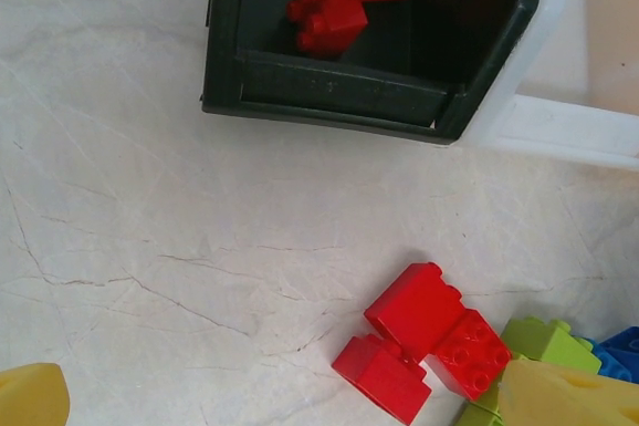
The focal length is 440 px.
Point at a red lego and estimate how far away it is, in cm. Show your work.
Pixel: (470, 355)
Opposite edges: (447, 386), (492, 330)
Apparent size = sqrt((492 - 447)**2 + (386 - 330)**2) = 72 px
Actual size ~ 3.6 cm
Depth = focal length * actual size / apparent size = 440 * 3.6 / 72 = 22.0 cm
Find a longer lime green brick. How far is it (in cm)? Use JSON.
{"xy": [546, 342], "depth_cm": 20.6}
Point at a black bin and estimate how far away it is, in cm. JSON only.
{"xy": [414, 79], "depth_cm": 18.6}
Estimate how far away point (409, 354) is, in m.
0.204
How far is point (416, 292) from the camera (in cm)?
20.8
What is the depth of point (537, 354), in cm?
20.5
